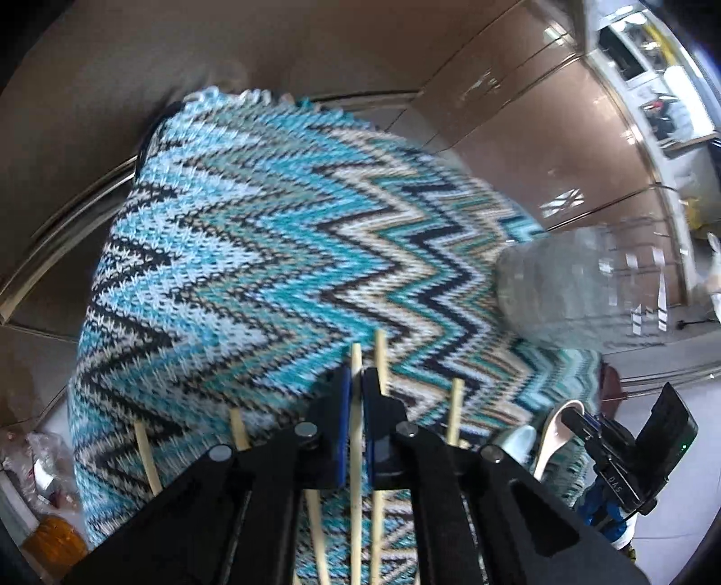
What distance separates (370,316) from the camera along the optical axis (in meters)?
0.145

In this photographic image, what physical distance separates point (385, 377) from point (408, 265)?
0.067 metres

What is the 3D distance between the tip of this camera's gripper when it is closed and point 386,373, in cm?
2.0

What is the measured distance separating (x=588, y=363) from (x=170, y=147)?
51.5cm

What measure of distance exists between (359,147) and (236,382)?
0.159m

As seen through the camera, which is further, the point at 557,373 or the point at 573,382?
the point at 573,382

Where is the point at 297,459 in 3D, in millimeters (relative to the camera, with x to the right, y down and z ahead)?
(-17, 44, 69)

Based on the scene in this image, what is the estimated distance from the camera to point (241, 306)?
0.384ft

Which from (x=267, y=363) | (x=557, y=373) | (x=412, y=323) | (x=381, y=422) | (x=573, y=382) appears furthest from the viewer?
(x=573, y=382)

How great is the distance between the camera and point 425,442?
7.3 centimetres

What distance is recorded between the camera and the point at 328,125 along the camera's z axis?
15.7 centimetres

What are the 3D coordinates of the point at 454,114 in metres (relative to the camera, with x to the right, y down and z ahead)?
(0.217, -0.419, 0.481)

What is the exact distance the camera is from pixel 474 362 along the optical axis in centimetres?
17.5

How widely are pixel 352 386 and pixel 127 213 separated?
0.472 feet

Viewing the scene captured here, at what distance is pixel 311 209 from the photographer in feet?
0.465

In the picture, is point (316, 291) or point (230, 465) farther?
point (316, 291)

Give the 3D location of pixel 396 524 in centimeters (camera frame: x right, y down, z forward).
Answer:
(2.4, 13.3, 12.6)

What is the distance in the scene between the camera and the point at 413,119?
1.285 ft

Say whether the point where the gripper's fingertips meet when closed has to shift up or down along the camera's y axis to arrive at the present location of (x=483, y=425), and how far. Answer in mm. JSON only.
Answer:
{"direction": "down", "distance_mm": 53}

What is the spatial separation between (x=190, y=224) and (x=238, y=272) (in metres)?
0.035

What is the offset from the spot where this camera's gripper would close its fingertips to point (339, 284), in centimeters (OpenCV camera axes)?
(-0.9, -4.5, 1.0)

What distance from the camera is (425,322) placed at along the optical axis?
0.161m

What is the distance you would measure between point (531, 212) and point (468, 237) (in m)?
0.872

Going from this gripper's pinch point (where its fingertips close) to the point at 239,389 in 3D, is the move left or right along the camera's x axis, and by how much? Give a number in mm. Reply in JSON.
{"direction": "left", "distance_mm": 51}

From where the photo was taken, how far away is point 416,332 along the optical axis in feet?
0.513

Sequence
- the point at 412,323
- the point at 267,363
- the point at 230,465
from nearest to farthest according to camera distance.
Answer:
the point at 230,465 → the point at 267,363 → the point at 412,323

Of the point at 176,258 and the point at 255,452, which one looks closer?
the point at 255,452
